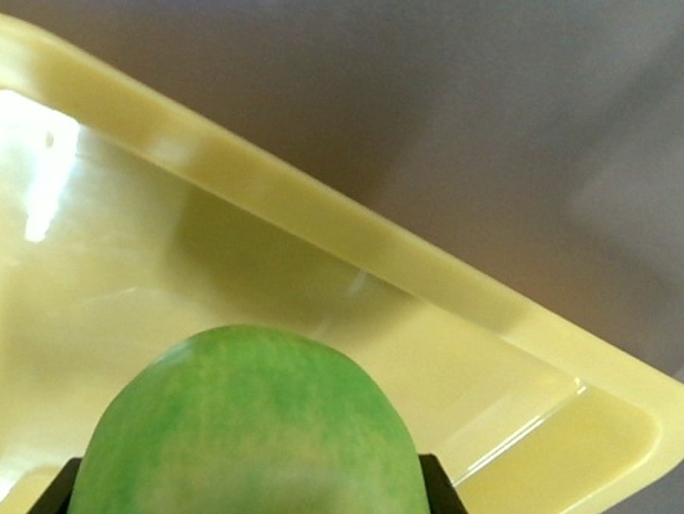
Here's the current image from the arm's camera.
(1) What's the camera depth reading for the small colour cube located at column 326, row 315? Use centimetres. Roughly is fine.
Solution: Not in the image.
(2) Where in the image can you see the tray?
Solution: column 305, row 215
(3) depth of the apple located at column 250, row 476
Use centimetres. Roughly is fine.
Solution: 10 cm.
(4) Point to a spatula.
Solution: Not in the image.
